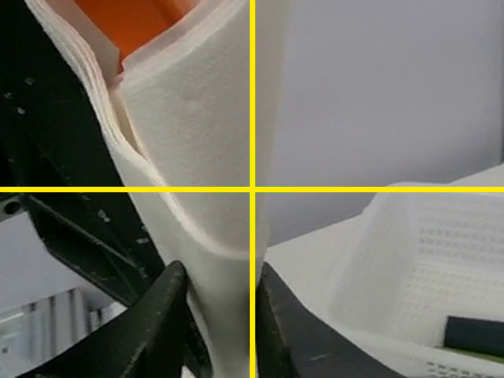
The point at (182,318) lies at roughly 10.5 centimetres from the camera.
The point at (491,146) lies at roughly 96.1 centimetres from the camera.
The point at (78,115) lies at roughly 15.1 centimetres from the camera.
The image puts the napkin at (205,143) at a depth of 10.1 centimetres.
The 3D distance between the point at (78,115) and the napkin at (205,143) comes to 6.4 centimetres.
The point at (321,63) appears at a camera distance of 80.1 centimetres.
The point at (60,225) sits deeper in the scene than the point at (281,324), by 8.7 centimetres.
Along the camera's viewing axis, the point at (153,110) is 9.9 centimetres out.
